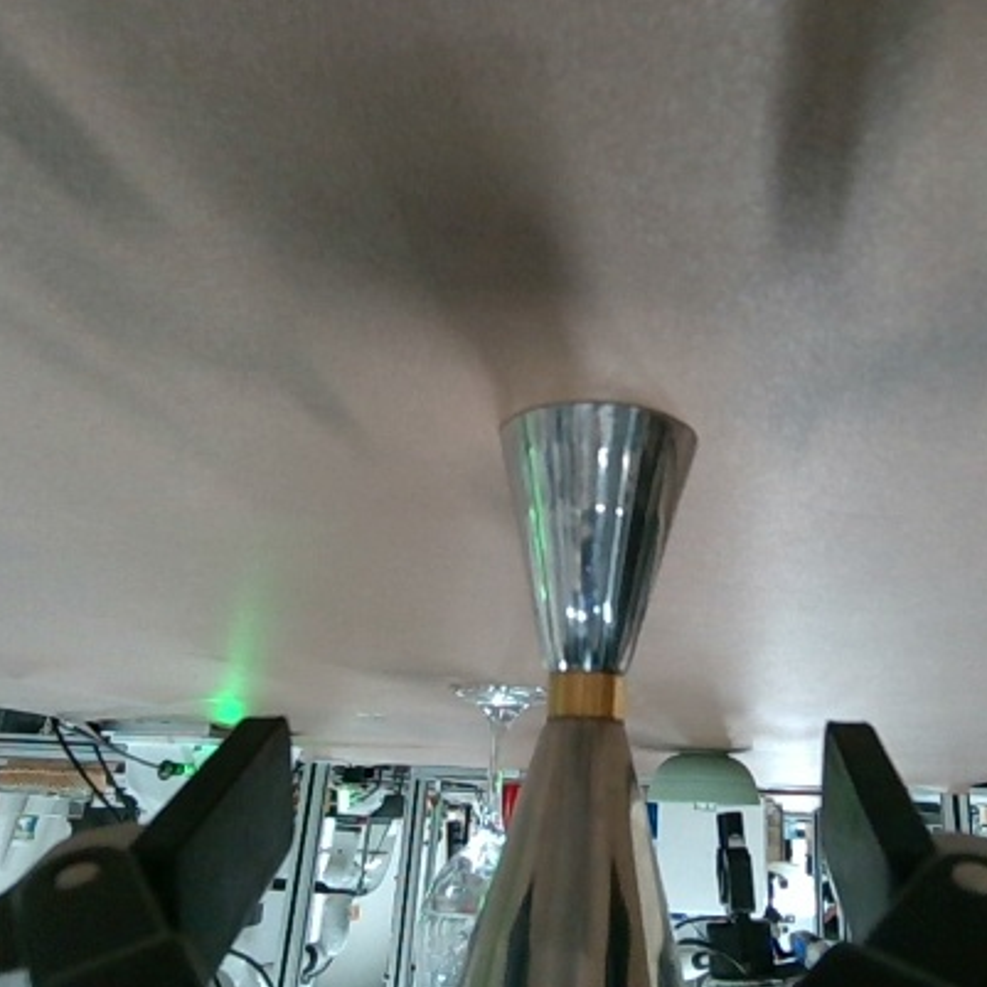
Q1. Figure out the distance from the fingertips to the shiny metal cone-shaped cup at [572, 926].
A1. approx. 23 mm

